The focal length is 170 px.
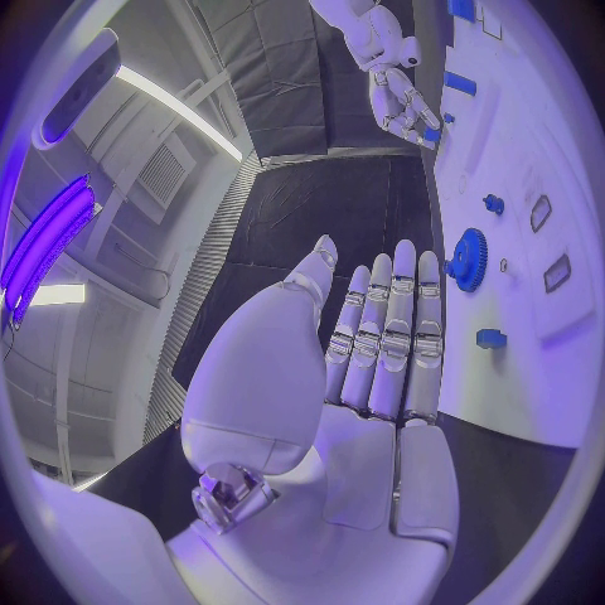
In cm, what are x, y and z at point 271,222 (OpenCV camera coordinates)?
(-21.6, -41.7, 101.6)

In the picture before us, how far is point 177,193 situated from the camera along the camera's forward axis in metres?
1.468

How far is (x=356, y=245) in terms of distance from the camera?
2.480 ft

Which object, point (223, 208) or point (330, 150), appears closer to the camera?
point (330, 150)

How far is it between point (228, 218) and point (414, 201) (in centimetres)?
135.9

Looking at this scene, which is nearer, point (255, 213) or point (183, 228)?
point (255, 213)

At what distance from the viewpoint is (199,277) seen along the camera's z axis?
1223 millimetres

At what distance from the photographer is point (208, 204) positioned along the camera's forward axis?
1564mm

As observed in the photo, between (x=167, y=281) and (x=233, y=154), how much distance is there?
50.64 inches

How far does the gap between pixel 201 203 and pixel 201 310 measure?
1185 mm

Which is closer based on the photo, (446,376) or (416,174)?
(446,376)

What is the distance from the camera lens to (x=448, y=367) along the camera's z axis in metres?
0.177

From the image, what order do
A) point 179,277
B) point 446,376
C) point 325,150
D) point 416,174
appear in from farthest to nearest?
point 179,277 → point 325,150 → point 416,174 → point 446,376

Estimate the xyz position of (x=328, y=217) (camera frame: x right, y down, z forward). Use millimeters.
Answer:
(120, -375, 863)

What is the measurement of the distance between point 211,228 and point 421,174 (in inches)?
65.90

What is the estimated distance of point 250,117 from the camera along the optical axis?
3.082 feet

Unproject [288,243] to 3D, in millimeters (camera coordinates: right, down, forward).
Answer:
(-99, -270, 915)

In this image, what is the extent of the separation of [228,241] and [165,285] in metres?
0.853

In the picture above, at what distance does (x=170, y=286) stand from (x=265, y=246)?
1.131m

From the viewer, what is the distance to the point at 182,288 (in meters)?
1.302

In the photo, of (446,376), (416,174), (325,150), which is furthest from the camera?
(325,150)

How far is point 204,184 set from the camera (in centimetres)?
162.3

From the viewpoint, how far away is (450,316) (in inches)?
7.50
